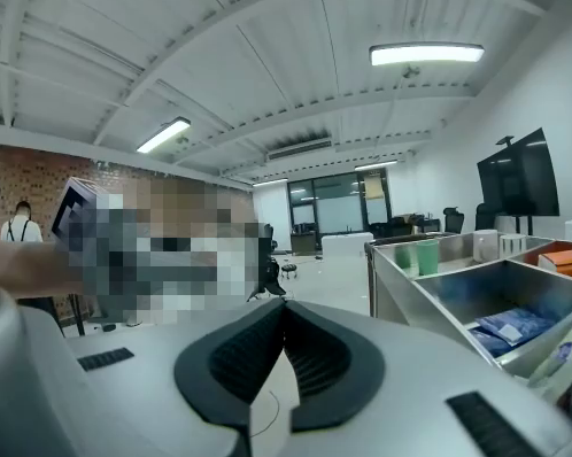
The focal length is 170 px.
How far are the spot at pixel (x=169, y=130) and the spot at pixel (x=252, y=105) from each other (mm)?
1158 millimetres

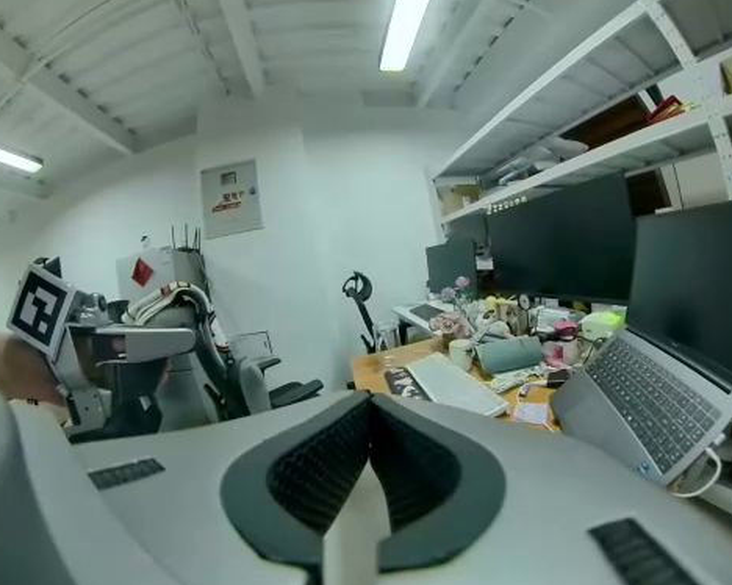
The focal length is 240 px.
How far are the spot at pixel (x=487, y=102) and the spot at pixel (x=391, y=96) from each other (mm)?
922 millimetres

